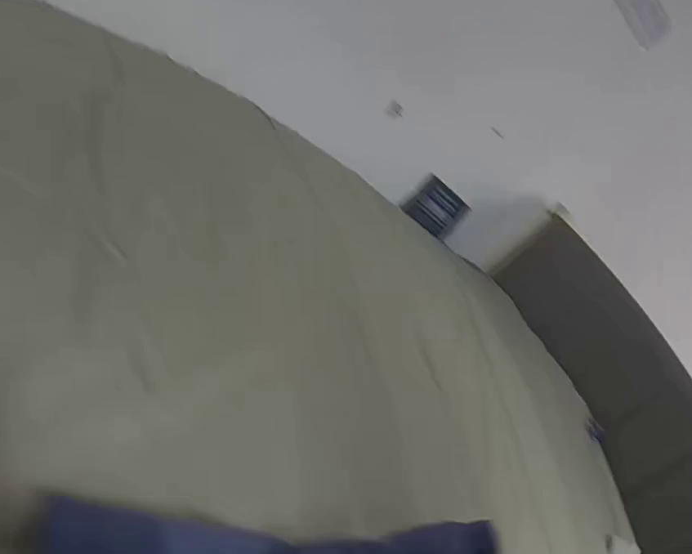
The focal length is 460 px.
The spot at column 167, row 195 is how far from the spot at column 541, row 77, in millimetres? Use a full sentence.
distance from the spot at column 541, row 77 to the spot at column 167, row 195 is roughly 1221 mm
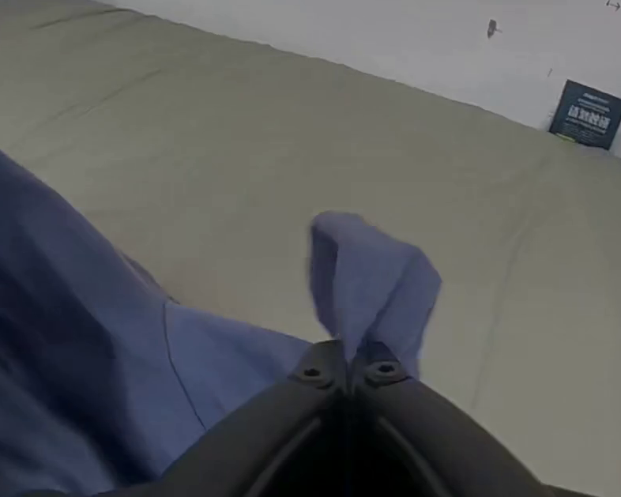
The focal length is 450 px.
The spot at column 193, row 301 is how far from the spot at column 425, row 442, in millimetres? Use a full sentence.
distance from the spot at column 425, row 442 to the spot at column 193, row 301 is roughly 346 mm
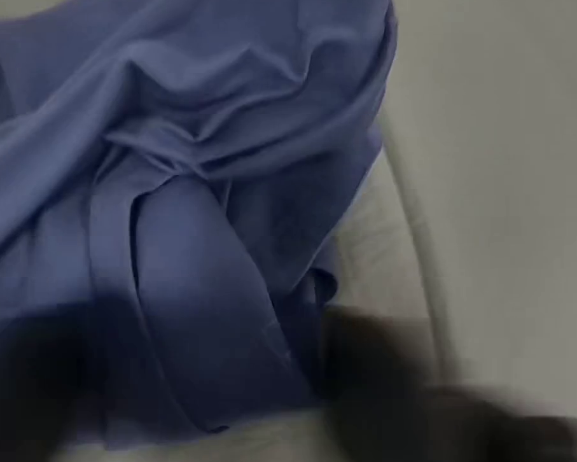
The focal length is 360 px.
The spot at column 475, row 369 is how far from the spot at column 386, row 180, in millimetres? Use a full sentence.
distance from the spot at column 386, row 180 to the spot at column 475, row 369 is roughly 87 mm
